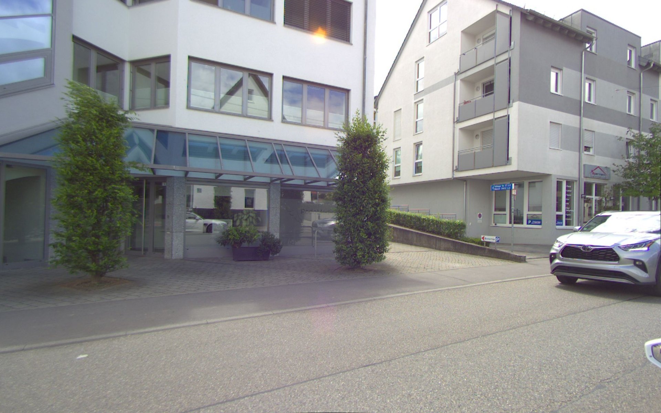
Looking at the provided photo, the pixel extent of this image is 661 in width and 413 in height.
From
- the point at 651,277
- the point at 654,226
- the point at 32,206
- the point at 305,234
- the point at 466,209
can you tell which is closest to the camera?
the point at 651,277

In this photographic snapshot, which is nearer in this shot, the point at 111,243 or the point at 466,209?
the point at 111,243

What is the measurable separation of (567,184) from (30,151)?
23651 mm

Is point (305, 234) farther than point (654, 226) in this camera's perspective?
Yes

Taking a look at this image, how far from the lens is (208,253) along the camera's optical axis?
10728mm

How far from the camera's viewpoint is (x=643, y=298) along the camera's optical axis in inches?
246

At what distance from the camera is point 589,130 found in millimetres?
19915

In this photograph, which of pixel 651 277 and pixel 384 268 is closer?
pixel 651 277

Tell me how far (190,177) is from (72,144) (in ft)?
14.0

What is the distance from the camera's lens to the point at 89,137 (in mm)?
6381

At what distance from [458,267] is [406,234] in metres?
7.44

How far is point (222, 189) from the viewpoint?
10938 mm

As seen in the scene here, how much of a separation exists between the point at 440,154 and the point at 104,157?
19197 millimetres

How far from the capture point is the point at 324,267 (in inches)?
363

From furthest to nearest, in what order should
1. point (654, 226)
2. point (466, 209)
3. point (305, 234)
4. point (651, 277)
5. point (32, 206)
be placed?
point (466, 209)
point (305, 234)
point (32, 206)
point (654, 226)
point (651, 277)

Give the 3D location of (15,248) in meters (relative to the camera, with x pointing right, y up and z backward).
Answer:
(-8.53, -1.02, -9.11)

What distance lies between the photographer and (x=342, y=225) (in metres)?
9.06

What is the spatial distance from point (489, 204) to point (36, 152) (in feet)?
71.6

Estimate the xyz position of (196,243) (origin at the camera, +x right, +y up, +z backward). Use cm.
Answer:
(-429, -104, -1062)

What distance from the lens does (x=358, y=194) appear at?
8.82 m

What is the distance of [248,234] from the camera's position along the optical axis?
33.1ft

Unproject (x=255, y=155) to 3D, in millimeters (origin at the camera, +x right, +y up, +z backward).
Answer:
(-2600, 1725, -11325)

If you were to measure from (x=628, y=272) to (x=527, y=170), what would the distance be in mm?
12884
